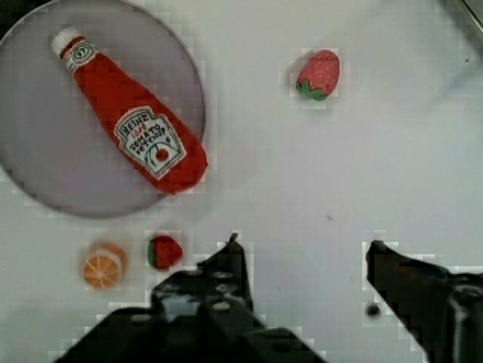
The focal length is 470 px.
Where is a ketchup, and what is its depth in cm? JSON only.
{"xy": [159, 145], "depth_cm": 48.1}
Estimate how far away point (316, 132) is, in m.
0.557
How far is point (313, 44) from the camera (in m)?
0.557
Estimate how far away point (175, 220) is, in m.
0.552
